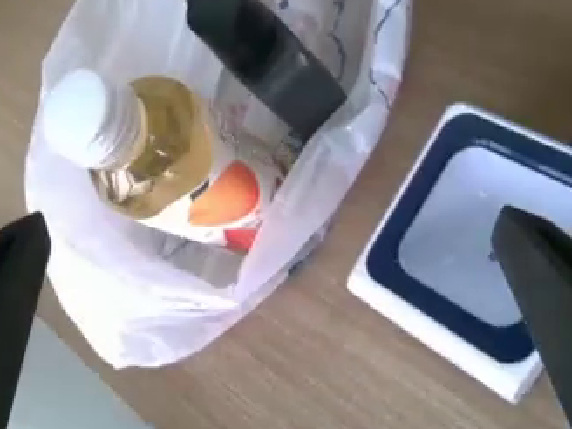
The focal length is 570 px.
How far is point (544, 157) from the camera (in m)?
0.266
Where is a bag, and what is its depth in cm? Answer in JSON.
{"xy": [152, 290], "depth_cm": 33.2}
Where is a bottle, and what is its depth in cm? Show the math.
Pixel: (183, 177)
Edges: (118, 209), (201, 102)
Span in the image = sqrt((201 - 118)^2 + (209 - 102)^2) = 135 px
Actual span ≈ 6.9 cm
Distance = focal length * actual span / span in the image = 570 * 6.9 / 135 = 29.1 cm
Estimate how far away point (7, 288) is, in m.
0.101
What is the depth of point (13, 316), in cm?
10.4
